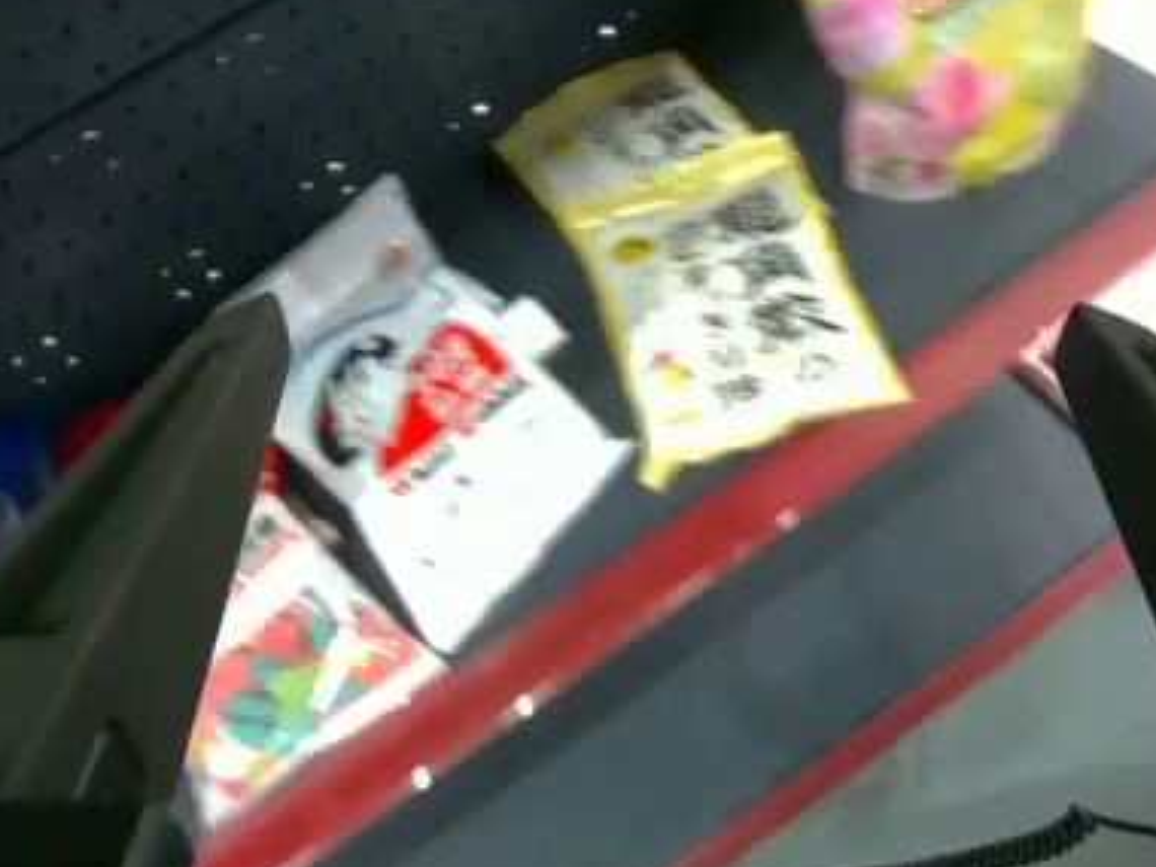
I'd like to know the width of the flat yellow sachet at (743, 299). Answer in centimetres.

Roughly 12.6 cm.

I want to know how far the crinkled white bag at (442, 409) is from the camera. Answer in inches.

20.0 in or so.

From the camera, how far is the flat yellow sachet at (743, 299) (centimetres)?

It's about 52.3 cm away.

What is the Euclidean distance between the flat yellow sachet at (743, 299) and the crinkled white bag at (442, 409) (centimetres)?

Looks like 16.5 cm.

